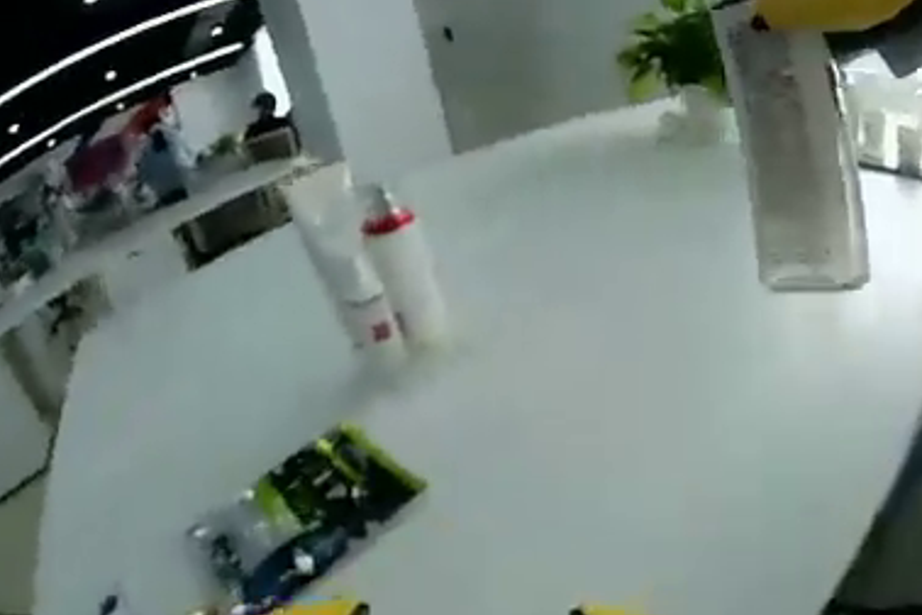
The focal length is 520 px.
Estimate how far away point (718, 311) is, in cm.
41.8
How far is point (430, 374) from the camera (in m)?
0.44
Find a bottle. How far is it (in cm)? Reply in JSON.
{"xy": [391, 230], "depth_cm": 40.5}
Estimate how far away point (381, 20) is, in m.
2.31
